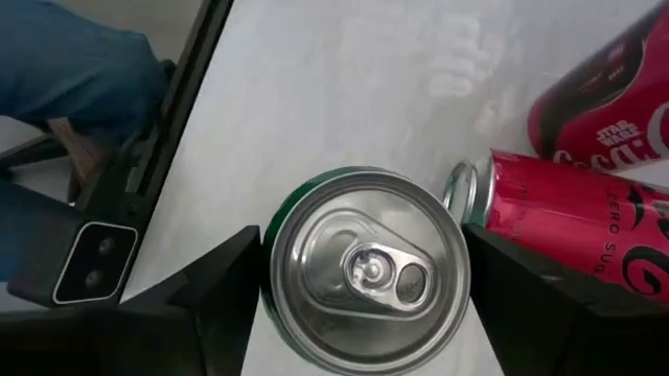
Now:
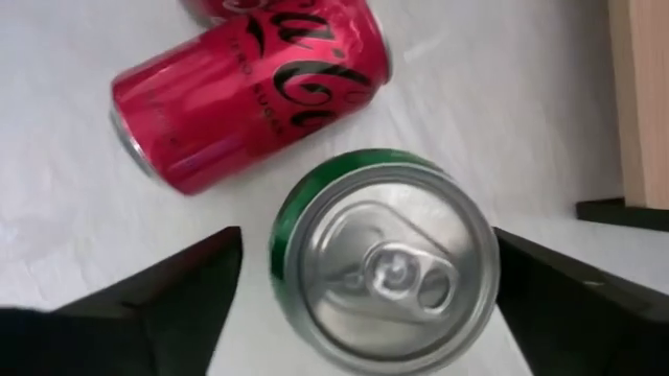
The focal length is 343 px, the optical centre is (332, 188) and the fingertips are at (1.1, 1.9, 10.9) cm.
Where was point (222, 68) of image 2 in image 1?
[592, 212]
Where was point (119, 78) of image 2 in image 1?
[502, 156]
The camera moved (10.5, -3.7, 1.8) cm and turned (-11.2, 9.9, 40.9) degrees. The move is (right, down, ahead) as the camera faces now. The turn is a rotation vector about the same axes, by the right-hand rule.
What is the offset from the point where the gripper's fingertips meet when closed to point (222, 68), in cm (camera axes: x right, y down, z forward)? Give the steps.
In image 1: (592, 212)
Lens distortion: small
Corrected for the turn = (592, 212) rotated by (11.2, -9.9, -40.9) degrees = (457, 2)
Disparity in x = 457 - 222 = 235 px
Pixels from centre = 457 - 332 = 125 px
Depth = (focal length * move right - pixels from centre * move ahead) / disparity = (343 * 10.5 - 125 * 1.8) / 235 = (3601.5 - 225) / 235 = 3376.5 / 235 = 14.4 cm
Right of the camera = (x - centre x) * depth / focal length = (222 - 332) * 14.4 / 343 = -4.6 cm
Down from the camera = (y - centre y) * depth / focal length = (68 - 188) * 14.4 / 343 = -5.0 cm
Offset = (right, down, depth) - fingertips = (-4.6, -5.0, 14.4) - (1.1, 1.9, 10.9) = (-5.7, -6.9, 3.5) cm
Between the fingers? no
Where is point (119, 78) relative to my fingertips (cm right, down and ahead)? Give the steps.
In image 1: (502, 156)
Lens distortion: small
Corrected for the turn = (502, 156) rotated by (11.2, -9.9, -40.9) degrees = (362, 9)
Disparity in x = 362 - 119 = 243 px
Pixels from centre = 362 - 332 = 30 px
Depth = (focal length * move right - pixels from centre * move ahead) / disparity = (343 * 10.5 - 30 * 1.8) / 243 = (3601.5 - 54) / 243 = 3547.5 / 243 = 14.6 cm
Right of the camera = (x - centre x) * depth / focal length = (119 - 332) * 14.6 / 343 = -9.1 cm
Down from the camera = (y - centre y) * depth / focal length = (78 - 188) * 14.6 / 343 = -4.7 cm
Offset = (right, down, depth) - fingertips = (-9.1, -4.7, 14.6) - (1.1, 1.9, 10.9) = (-10.2, -6.6, 3.7) cm
Between the fingers? no
